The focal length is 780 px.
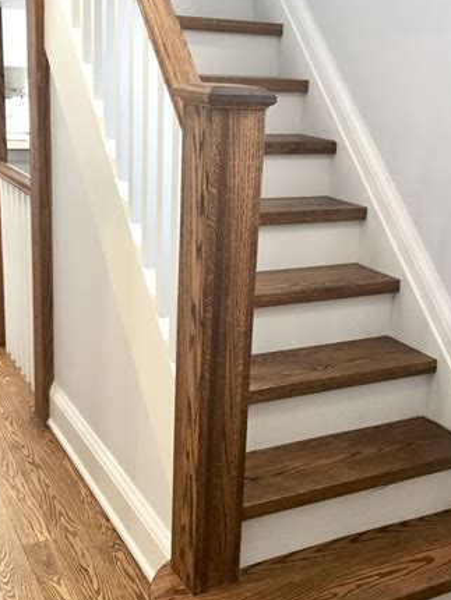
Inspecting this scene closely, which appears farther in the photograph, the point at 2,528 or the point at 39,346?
the point at 39,346

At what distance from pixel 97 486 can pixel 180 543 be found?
85cm

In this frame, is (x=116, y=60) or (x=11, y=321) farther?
(x=11, y=321)

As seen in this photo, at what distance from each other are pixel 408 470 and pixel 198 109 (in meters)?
1.16

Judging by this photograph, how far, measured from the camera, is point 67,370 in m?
2.96

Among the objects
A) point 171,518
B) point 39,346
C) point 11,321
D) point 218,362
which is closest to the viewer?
point 218,362

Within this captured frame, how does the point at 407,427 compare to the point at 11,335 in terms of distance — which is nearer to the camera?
the point at 407,427

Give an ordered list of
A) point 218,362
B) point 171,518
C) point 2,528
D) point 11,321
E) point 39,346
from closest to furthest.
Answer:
1. point 218,362
2. point 171,518
3. point 2,528
4. point 39,346
5. point 11,321

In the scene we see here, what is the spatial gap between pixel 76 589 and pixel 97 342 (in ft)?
2.59

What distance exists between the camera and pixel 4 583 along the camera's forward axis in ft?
7.16

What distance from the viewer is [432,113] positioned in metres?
2.40

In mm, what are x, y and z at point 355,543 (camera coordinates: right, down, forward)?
(349, 655, 2093)

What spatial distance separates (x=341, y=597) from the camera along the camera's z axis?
187cm

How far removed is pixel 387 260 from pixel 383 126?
46cm

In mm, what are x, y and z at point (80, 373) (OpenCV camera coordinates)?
(-524, 265, 2805)

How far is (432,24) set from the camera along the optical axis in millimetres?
2378

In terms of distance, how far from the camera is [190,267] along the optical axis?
5.50 feet

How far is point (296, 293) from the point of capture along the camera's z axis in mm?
2333

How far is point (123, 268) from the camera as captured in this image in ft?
7.32

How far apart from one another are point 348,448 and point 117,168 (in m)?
1.03

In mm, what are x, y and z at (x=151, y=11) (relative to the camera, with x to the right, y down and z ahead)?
(-173, -672, 1813)

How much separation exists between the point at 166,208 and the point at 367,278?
79 centimetres

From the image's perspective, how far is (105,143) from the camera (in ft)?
7.39
